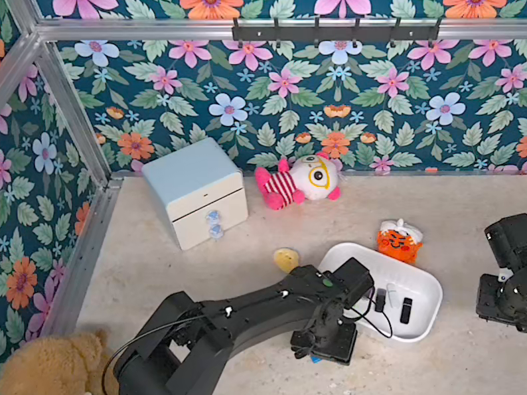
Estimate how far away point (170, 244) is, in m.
1.088
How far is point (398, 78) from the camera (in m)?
1.067
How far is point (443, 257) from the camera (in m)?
1.081
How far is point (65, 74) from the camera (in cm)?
104.1
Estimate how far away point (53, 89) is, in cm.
104.2
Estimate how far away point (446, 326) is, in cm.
95.7
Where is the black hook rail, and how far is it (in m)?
(277, 32), 0.938 m
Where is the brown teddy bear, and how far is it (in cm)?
(46, 383), 70.0 cm
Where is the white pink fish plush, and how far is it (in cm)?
(297, 180), 112.6 cm
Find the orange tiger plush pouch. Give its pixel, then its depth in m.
(401, 239), 1.034 m
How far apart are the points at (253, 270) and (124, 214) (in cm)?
35.5
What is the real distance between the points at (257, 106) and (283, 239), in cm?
31.0
